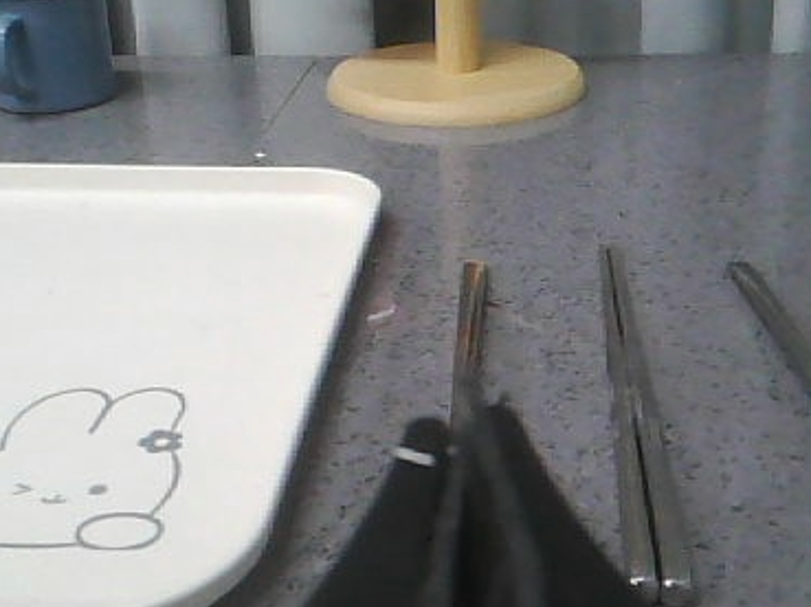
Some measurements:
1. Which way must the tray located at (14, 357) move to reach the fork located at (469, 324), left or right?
right
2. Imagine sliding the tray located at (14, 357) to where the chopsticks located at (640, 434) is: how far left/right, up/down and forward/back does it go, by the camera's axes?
190 mm to the right, 14 mm down, 47 mm back
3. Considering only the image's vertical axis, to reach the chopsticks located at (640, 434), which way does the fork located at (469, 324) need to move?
down
